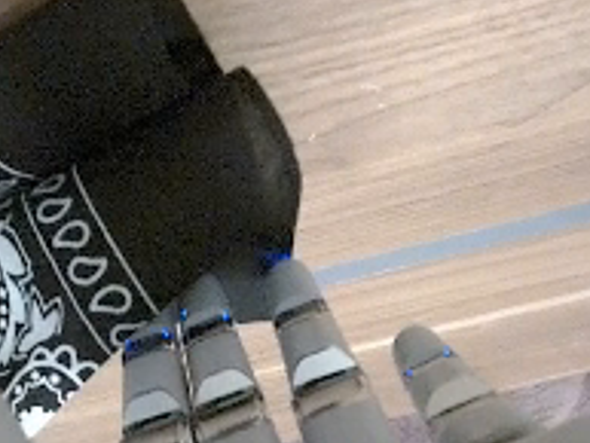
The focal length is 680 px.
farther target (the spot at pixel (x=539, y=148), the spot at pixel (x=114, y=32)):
spot at pixel (x=539, y=148)
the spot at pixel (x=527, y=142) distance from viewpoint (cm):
28
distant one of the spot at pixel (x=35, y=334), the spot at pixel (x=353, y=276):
spot at pixel (x=353, y=276)
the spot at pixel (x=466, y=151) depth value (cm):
27
